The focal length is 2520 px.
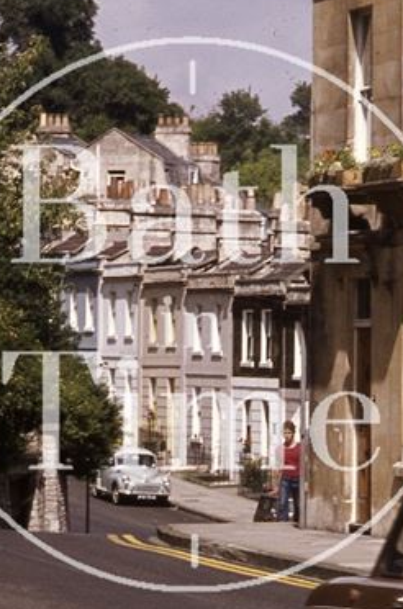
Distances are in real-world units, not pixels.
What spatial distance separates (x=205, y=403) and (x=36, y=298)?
57.0 ft

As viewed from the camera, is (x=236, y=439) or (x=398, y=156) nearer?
(x=398, y=156)

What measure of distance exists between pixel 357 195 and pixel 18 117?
107 ft

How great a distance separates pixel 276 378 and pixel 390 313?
3594 centimetres

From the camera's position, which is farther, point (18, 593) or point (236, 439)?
point (236, 439)

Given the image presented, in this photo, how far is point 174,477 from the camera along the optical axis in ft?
244

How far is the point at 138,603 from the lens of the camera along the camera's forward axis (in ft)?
86.3

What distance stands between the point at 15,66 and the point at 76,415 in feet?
52.3

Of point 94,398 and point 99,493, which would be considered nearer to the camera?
point 94,398

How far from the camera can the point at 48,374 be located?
192ft

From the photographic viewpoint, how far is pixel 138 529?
60922mm

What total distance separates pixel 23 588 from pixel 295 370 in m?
45.3

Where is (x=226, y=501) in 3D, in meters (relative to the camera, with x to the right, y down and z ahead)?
(0.69, 5.36, 68.31)

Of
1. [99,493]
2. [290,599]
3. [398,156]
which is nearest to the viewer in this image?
[290,599]

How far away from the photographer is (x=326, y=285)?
40.9 metres

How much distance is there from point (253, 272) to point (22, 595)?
49651mm

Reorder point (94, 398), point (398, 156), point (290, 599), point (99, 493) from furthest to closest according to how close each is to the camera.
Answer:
point (99, 493) → point (94, 398) → point (398, 156) → point (290, 599)

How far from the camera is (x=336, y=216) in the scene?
39.6 m

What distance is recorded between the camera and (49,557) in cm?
3335

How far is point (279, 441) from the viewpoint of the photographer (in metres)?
71.4

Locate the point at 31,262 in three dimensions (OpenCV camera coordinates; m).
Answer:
(-4.15, -1.02, 61.72)

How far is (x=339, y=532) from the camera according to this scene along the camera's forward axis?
130 feet

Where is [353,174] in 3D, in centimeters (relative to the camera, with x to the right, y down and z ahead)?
(224, -192, 3726)
